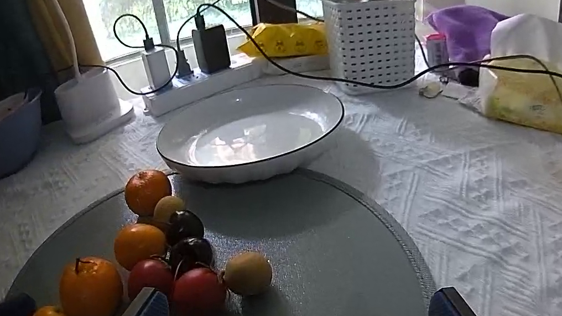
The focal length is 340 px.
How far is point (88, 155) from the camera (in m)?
0.36
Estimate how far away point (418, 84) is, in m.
0.41
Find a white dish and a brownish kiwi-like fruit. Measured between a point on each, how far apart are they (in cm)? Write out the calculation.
White dish: pixel (246, 130), depth ≈ 34.4 cm
Brownish kiwi-like fruit: pixel (249, 272), depth ≈ 18.1 cm
Offset across the image ≈ 11.0 cm
Depth offset = 34.4 - 18.1 = 16.3 cm
Total distance = √(offset across the image² + depth offset²) = √(11.0² + 16.3²) = 19.7 cm
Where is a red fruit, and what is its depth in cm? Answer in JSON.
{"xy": [199, 294], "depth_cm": 16.9}
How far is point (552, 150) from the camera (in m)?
0.27
